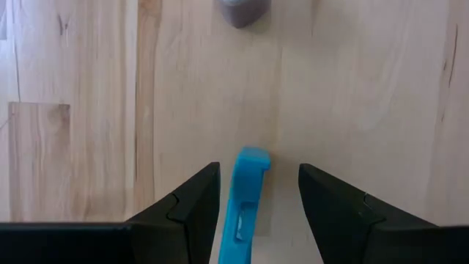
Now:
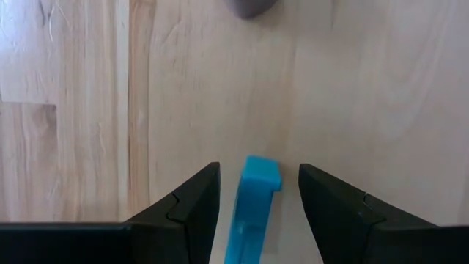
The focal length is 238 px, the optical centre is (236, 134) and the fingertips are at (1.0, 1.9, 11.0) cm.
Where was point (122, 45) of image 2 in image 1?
[130, 51]
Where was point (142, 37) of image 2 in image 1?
[148, 44]
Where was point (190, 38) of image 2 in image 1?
[191, 45]
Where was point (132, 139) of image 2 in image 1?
[138, 134]
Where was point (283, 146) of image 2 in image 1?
[273, 137]
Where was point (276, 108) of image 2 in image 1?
[266, 105]
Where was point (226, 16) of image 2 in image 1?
[222, 26]
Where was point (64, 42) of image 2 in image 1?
[79, 50]
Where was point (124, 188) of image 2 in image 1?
[131, 180]
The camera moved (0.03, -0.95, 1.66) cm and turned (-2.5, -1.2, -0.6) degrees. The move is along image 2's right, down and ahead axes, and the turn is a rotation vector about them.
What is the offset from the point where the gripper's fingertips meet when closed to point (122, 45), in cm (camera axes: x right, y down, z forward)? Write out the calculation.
Same point in image 1: (130, 51)
Lens distortion: small
With the camera's turn undone = (130, 51) rotated by (2.5, 1.2, 0.6) degrees = (135, 39)
Parallax in x = 135 − 122 = 13 px
Pixels from centre = 135 − 236 = -101 px
Depth = (focal length × move right − pixels from centre × move ahead) / parallax = (238 × 0.03 − (-101) × 1.66) / 13 = (7.14 − (-167.66)) / 13 = 174.8 / 13 = 13.4 cm
Right of the camera = (x − centre x) × depth / focal length = (122 − 236) × 13.4 / 238 = -6.4 cm
Down from the camera = (y − centre y) × depth / focal length = (45 − 134) × 13.4 / 238 = -5.0 cm
Offset = (right, down, depth) − fingertips = (-6.4, -5.0, 13.4) − (1.0, 1.9, 11.0) = (-7.4, -6.9, 2.4) cm
Is that point where the fingertips would close? no
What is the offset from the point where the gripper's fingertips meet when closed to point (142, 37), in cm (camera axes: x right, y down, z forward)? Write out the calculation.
Same point in image 1: (148, 44)
Lens distortion: small
With the camera's turn undone = (148, 44) rotated by (2.5, 1.2, 0.6) degrees = (153, 32)
Parallax in x = 153 − 142 = 11 px
Pixels from centre = 153 − 236 = -83 px
Depth = (focal length × move right − pixels from centre × move ahead) / parallax = (238 × 0.03 − (-83) × 1.66) / 11 = (7.14 − (-137.78)) / 11 = 144.92 / 11 = 13.2 cm
Right of the camera = (x − centre x) × depth / focal length = (142 − 236) × 13.2 / 238 = -5.2 cm
Down from the camera = (y − centre y) × depth / focal length = (37 − 134) × 13.2 / 238 = -5.4 cm
Offset = (right, down, depth) − fingertips = (-5.2, -5.4, 13.2) − (1.0, 1.9, 11.0) = (-6.2, -7.3, 2.2) cm
Is that point where the fingertips would close? no
